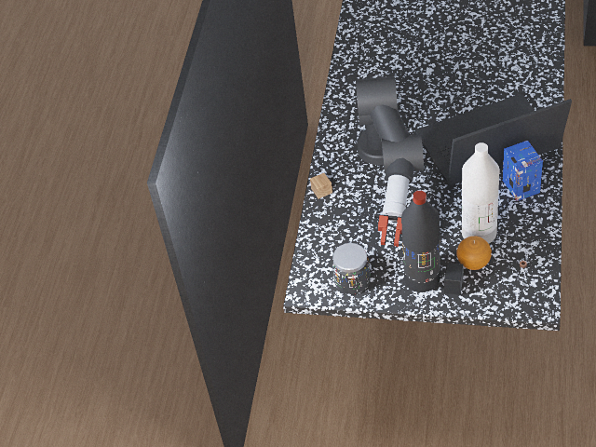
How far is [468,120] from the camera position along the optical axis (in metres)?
3.27

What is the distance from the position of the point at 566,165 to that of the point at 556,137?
48.15 inches

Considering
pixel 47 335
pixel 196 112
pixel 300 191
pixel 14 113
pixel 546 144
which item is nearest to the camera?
pixel 196 112

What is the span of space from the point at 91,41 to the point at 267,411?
198.3cm

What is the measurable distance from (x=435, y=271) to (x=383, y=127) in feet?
1.29

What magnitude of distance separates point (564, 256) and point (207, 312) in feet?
4.79

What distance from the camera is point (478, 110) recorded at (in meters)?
3.29

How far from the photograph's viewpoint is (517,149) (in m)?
3.04

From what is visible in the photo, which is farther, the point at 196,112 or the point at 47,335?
the point at 47,335

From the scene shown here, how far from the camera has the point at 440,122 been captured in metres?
3.28

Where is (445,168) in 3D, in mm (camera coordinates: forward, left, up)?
(3170, -390, 146)

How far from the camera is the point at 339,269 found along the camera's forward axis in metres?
2.89

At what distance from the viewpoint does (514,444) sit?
3630mm

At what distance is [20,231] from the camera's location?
14.368 feet

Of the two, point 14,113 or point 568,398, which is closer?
point 568,398

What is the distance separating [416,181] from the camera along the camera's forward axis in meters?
3.17

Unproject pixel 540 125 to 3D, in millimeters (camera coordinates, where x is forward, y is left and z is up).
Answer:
(3055, -617, 250)

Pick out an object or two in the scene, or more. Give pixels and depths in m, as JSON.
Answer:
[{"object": "laptop", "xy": [496, 137], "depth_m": 3.024}, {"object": "bottle", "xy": [480, 195], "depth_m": 2.862}]
